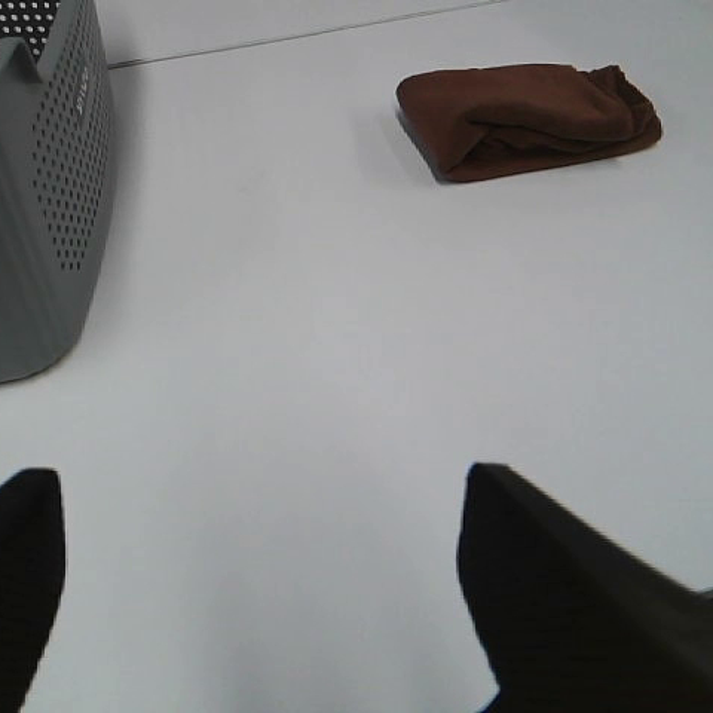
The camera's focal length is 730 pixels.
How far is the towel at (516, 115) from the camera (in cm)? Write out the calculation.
Physical span: about 17.8 cm
Endpoints: (415, 132), (642, 95)
Apparent span = sqrt((642 - 415)^2 + (132 - 95)^2) = 230 px
Distance = focal length * physical span / apparent span = 730 * 17.8 / 230 = 56.5 cm
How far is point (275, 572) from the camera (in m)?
0.365
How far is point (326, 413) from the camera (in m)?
0.424
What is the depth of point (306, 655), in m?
0.339
